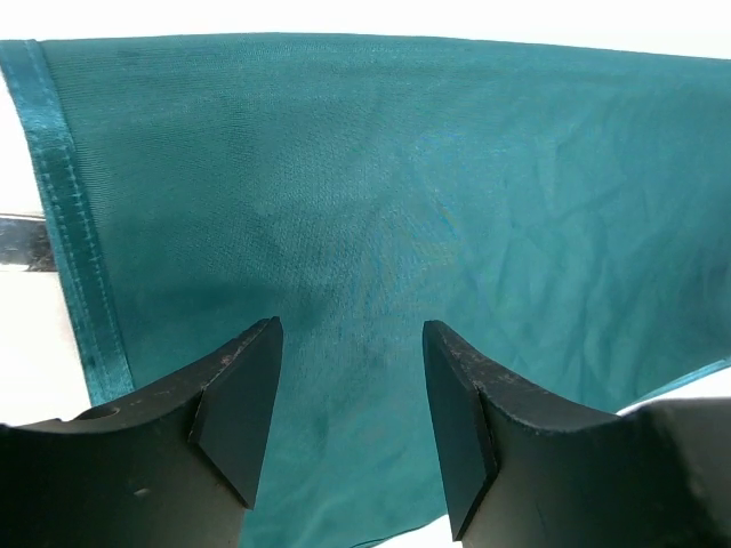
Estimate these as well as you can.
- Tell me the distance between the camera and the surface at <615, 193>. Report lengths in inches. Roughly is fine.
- The range from the camera to the surface at <615, 193> is 10 inches.
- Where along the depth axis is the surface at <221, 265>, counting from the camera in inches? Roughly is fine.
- The picture puts the surface at <221, 265> at a depth of 6 inches.
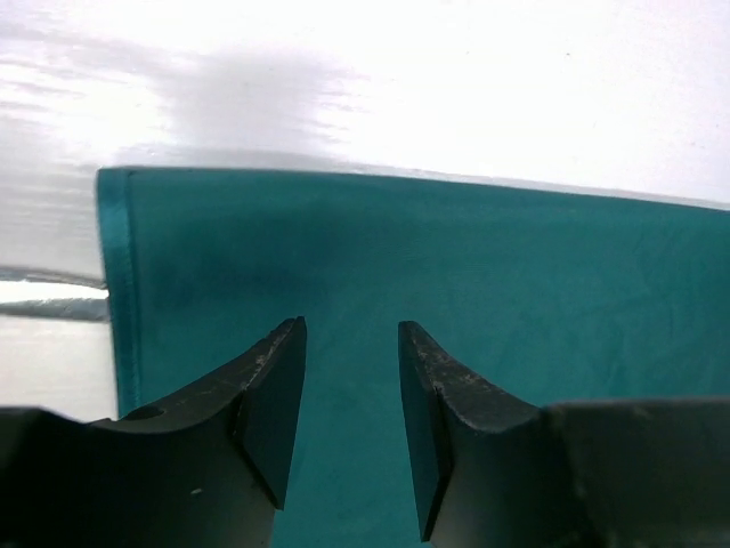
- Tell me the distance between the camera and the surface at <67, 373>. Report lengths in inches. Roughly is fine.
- The range from the camera to the surface at <67, 373> is 7 inches.
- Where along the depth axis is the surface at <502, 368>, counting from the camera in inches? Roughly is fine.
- The picture puts the surface at <502, 368> at a depth of 9 inches.
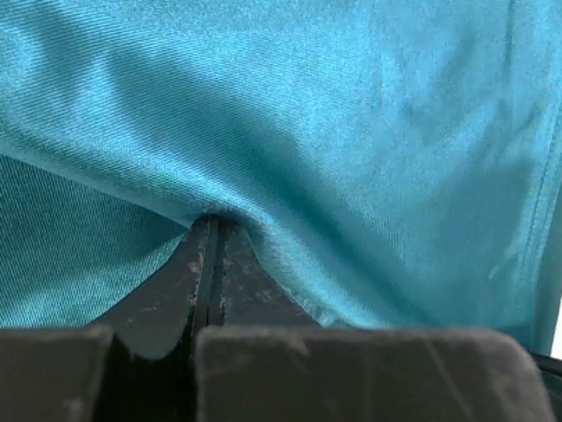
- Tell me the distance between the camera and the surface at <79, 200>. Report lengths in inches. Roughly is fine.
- The range from the camera to the surface at <79, 200> is 5 inches.
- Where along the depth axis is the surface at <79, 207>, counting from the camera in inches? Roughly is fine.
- The picture puts the surface at <79, 207> at a depth of 5 inches.
